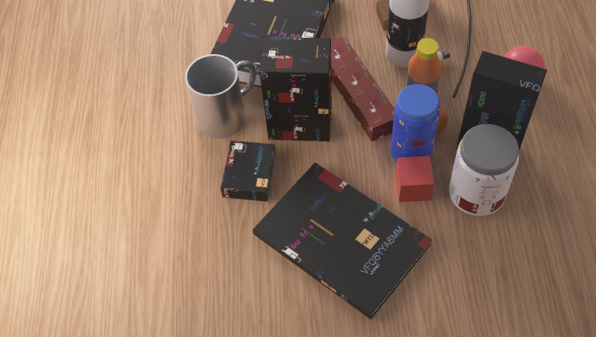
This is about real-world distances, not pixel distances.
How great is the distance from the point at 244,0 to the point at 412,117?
422 millimetres

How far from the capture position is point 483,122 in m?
1.154

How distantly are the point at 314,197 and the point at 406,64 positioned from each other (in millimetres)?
293

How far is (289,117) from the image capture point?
1.202 metres

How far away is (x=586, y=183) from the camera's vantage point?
119.3 centimetres

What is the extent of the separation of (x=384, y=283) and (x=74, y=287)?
436 millimetres

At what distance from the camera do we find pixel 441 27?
1.363m

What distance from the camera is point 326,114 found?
118.9cm

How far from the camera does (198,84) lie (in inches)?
49.01

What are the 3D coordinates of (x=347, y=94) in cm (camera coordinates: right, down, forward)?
(7.7, -11.6, 126.5)

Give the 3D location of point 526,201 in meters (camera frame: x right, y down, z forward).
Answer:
(0.333, 0.048, 1.181)

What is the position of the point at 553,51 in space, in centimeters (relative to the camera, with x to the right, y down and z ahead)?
(41.9, -19.2, 132.5)

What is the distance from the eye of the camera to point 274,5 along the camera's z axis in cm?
136.2

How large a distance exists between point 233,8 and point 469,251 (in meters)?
0.567

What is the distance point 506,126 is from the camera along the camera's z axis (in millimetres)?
1137

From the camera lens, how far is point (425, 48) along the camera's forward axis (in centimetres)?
115.9

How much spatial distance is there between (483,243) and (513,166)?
5.13 inches

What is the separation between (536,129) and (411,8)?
270 mm
